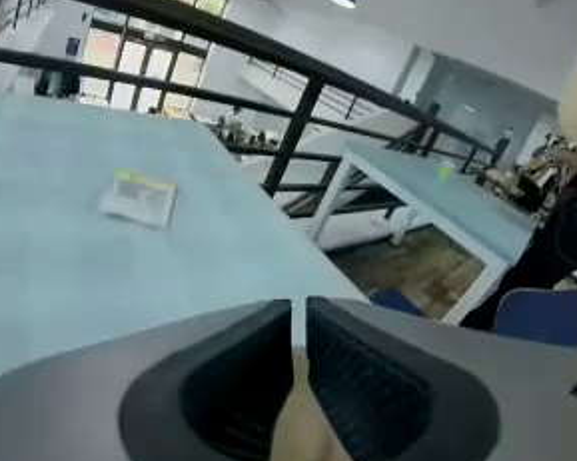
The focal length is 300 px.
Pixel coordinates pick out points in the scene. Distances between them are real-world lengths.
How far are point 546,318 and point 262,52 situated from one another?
45.20 inches

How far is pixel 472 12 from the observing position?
12.020 feet

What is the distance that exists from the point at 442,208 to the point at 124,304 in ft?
3.294

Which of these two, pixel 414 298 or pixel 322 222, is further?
pixel 414 298

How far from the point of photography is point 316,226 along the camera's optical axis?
138.0 cm

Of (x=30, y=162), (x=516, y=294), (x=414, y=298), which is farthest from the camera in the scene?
(x=414, y=298)

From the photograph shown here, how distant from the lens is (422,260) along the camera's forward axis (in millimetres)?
2259

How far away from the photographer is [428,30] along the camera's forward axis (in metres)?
4.259

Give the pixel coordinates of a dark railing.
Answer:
(64, 8)

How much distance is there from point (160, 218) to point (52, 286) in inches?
6.09

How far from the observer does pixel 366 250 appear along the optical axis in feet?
6.737

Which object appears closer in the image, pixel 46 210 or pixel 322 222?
pixel 46 210

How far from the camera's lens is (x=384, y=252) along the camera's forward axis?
2140 millimetres

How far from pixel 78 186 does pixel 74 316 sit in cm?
18.9

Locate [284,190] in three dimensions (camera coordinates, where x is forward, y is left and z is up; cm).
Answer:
(135.8, 1.9, 18.0)

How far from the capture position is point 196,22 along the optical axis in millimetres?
651

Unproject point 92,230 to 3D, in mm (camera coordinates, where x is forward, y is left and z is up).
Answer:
(298, 210, -8)

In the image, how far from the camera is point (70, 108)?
469 mm
